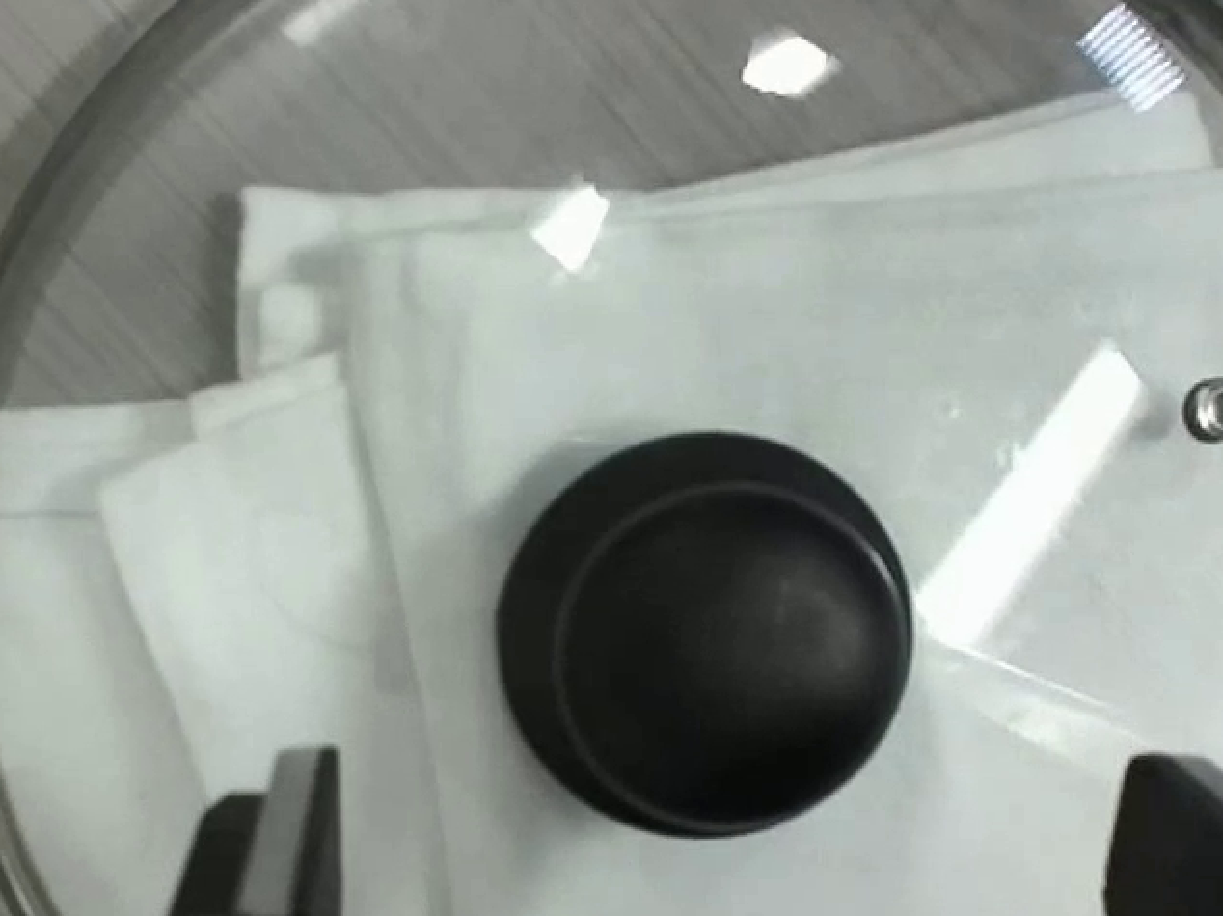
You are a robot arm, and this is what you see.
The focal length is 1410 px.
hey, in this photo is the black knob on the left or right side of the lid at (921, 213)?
left
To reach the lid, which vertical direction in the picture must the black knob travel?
up
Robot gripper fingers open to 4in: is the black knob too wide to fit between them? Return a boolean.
false
